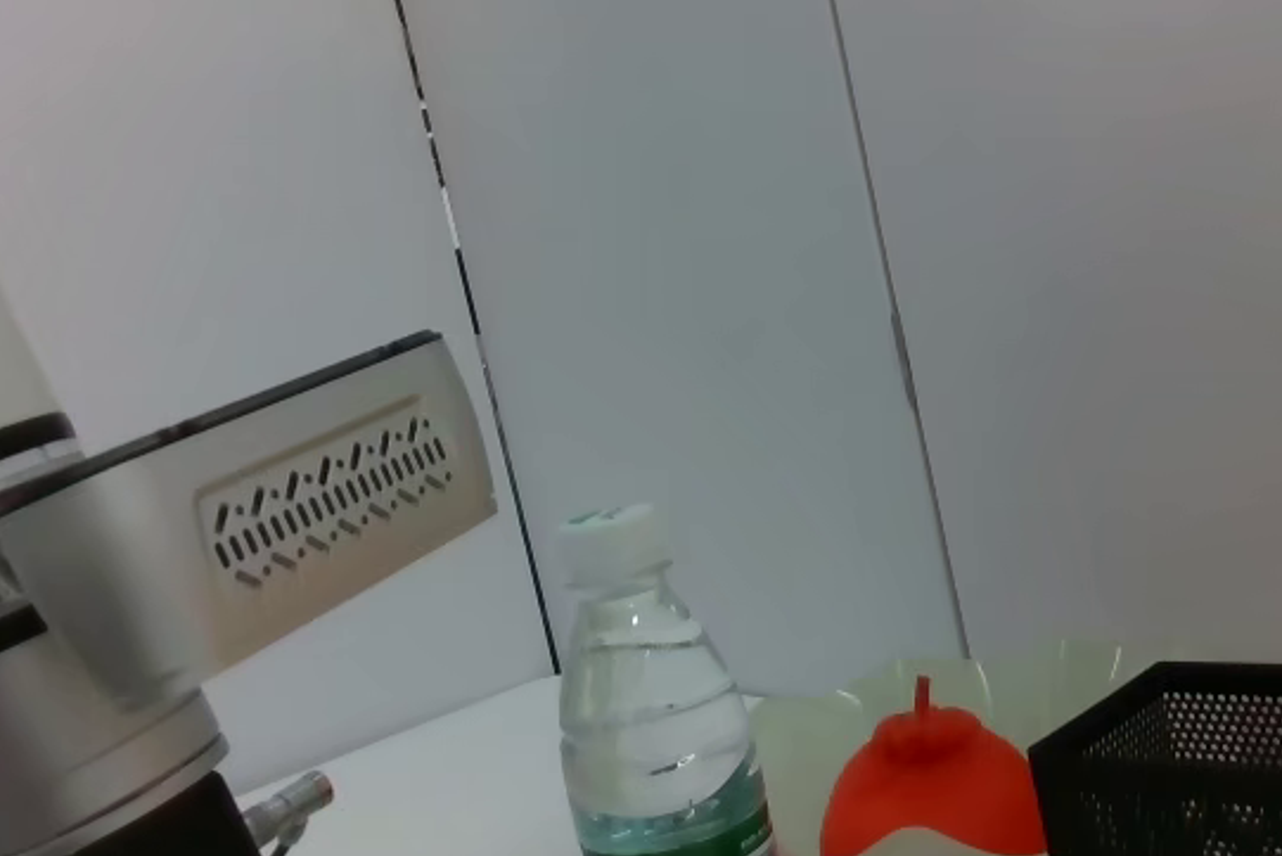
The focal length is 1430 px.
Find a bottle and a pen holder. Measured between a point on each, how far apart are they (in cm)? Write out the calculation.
Bottle: at (657, 752), depth ≈ 42.5 cm
Pen holder: at (1247, 852), depth ≈ 32.0 cm
Difference in the image plane ≈ 13.4 cm
Depth difference = 42.5 - 32.0 = 10.5 cm
Total distance = √(difference in the image plane² + depth difference²) = √(13.4² + 10.5²) = 17.0 cm
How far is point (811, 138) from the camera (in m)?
0.71
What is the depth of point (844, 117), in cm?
68.7
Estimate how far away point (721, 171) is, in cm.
76.7
